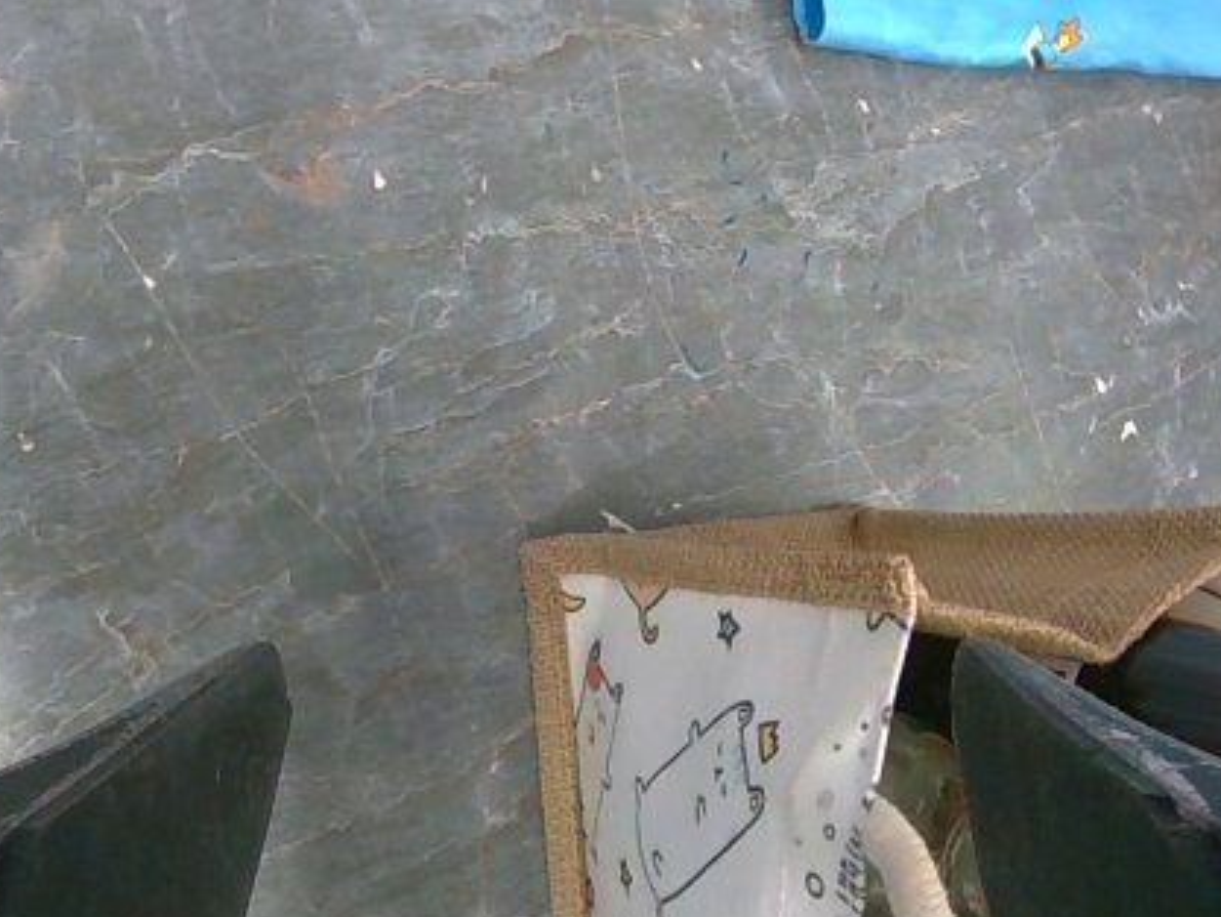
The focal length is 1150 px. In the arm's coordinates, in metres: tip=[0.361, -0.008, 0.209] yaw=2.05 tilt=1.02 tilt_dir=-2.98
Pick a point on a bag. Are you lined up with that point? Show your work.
Bag: at (718, 660)
Going straight down, the gripper lands at: (301, 617)
Error right in the image ≈ 0.075 m
Error up in the image ≈ -0.009 m
Image right, in the arm's axes = (cos(yaw), sin(yaw)) = (cos(2.05), sin(2.05)) = (-0.461, 0.887)
Image up, in the arm's axes = (-sin(yaw), cos(yaw)) = (-0.887, -0.461)
Move = error right × image right + error up × image up = 0.075 × (-0.461, 0.887) + (-0.009) × (-0.887, -0.461) = (-0.027, 0.071) m
Goal = tip + move = (0.361, -0.008) + (-0.027, 0.071) = (0.334, 0.063) m
Distance to move = √((-0.027)² + 0.071²) = 0.076 m
Lined up (within 0.02 m)? 0.076 ≥ 0.02, so no
